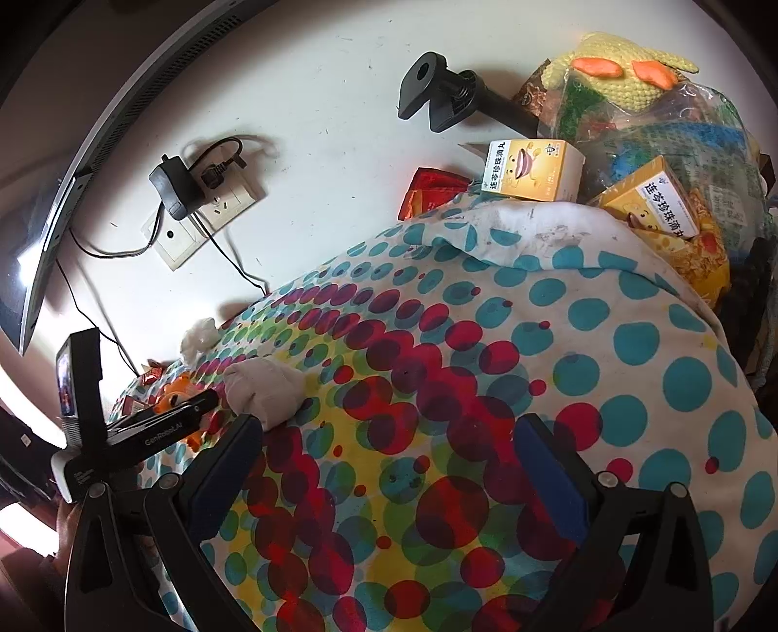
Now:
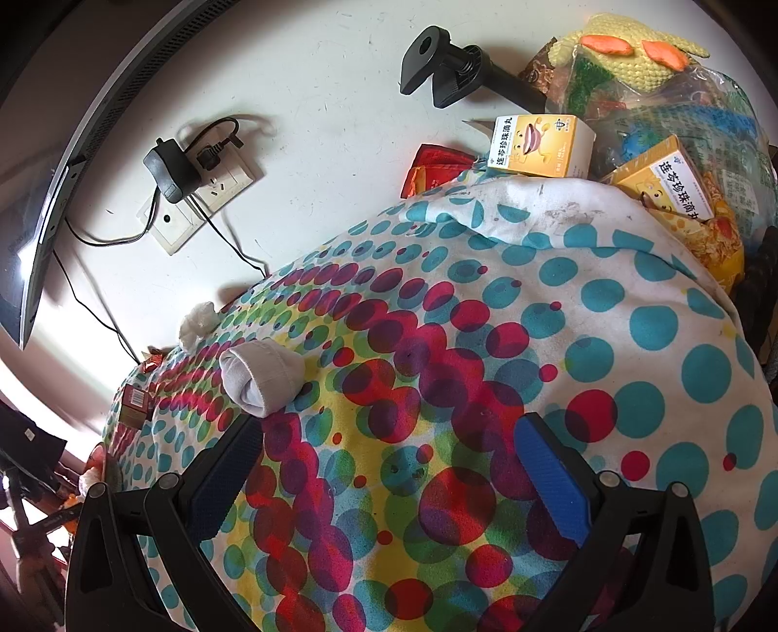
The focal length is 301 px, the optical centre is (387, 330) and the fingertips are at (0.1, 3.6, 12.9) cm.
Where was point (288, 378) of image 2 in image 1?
[290, 394]
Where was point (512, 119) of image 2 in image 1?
[505, 144]
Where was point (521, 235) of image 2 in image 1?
[512, 257]
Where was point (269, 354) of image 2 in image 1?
[271, 371]
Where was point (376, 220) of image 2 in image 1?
[374, 242]
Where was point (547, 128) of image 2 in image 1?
[538, 153]
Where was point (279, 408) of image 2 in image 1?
[281, 422]
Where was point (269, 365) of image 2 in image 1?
[271, 381]
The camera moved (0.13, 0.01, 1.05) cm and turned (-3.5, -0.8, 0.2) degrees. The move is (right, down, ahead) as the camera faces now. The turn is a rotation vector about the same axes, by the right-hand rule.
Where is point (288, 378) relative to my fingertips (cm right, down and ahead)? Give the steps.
In image 1: (290, 394)
Lens distortion: small
With the camera's turn undone = (290, 394) rotated by (3.5, 0.8, -0.2) degrees = (296, 375)
Parallax in x = 296 - 288 = 8 px, too small to triangulate
Depth by eye ≈ 18.4 cm
Right of the camera ≈ -6.4 cm
Down from the camera ≈ 3.1 cm
From the fingertips = (right, down, depth) - fingertips = (-6.4, 3.1, 18.4) - (0.1, 3.6, 12.9) = (-6.5, -0.5, 5.5) cm
Would the fingertips close on that exact spot? no
